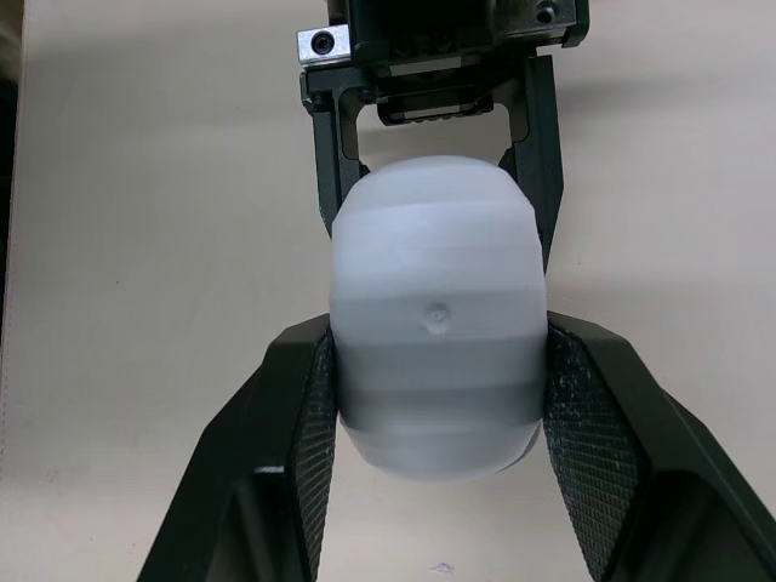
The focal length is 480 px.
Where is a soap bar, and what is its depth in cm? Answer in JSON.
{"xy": [438, 300], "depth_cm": 7.9}
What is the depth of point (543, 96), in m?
0.13
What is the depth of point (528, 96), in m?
0.13
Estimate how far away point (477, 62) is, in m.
0.13
